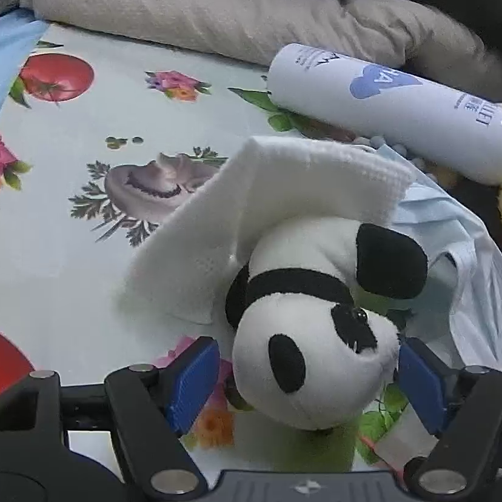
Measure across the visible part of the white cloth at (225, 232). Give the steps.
Physical size ~ 12.8 cm
Edges: (134, 283), (372, 151)
Apparent size = sqrt((372 - 134)**2 + (283 - 151)**2) = 272 px
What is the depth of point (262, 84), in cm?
41.4
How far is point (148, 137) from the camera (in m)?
0.311
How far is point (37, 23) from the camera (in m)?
0.358
